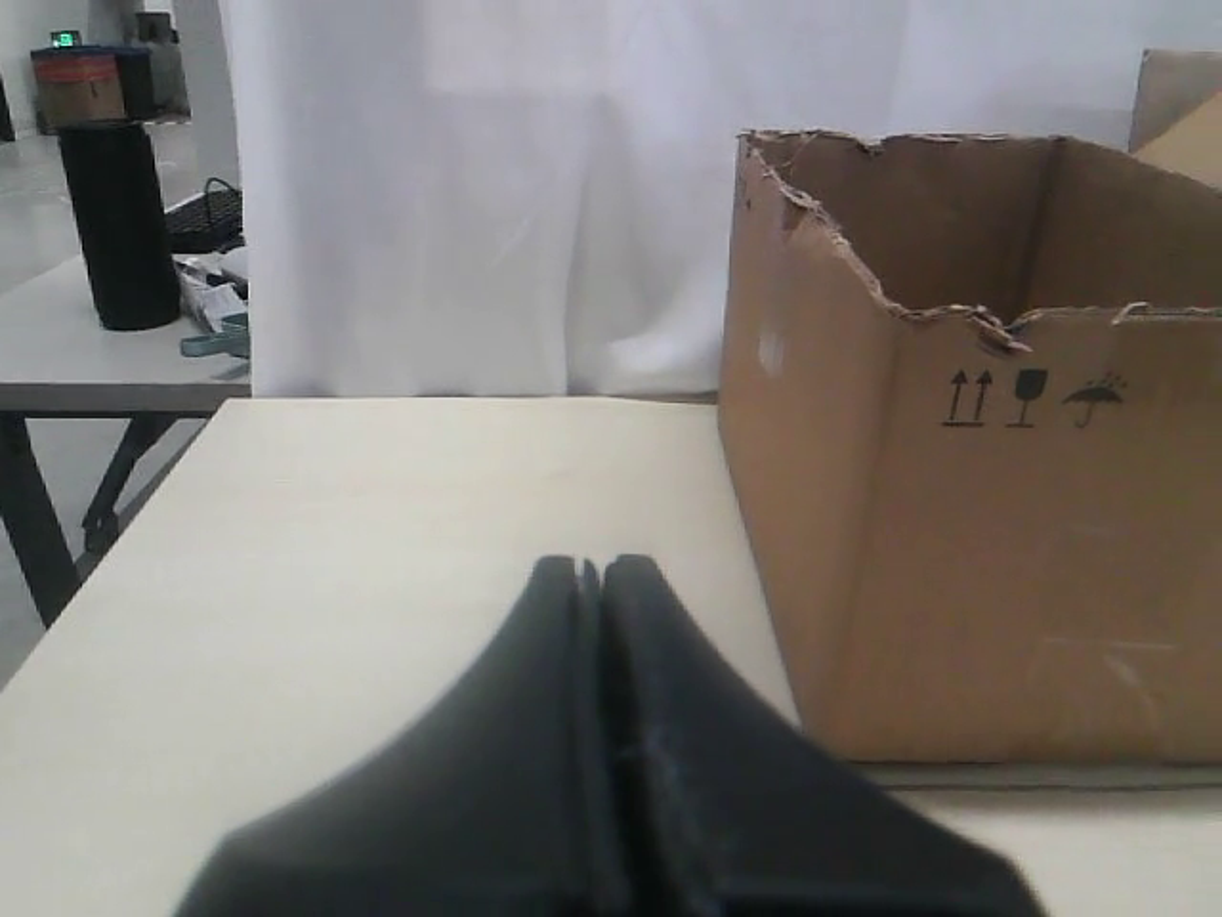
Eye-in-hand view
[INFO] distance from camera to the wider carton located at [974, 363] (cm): 28.3
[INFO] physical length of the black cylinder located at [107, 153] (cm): 20.0
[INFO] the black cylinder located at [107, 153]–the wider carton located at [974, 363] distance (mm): 887
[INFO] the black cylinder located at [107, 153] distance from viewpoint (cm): 90.6
